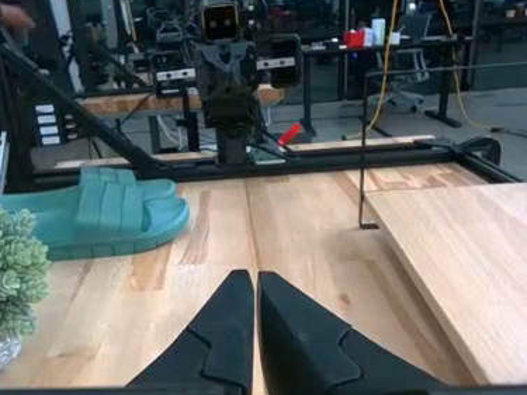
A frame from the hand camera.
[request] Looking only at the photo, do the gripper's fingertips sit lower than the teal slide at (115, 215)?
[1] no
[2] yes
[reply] [2]
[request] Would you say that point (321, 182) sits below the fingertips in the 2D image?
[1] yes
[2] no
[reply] [2]
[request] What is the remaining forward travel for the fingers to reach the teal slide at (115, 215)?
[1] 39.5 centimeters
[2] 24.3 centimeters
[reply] [1]
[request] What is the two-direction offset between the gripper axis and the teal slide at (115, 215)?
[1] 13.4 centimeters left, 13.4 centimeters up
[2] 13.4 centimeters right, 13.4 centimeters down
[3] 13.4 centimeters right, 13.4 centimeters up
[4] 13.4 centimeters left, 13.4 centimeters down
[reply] [4]
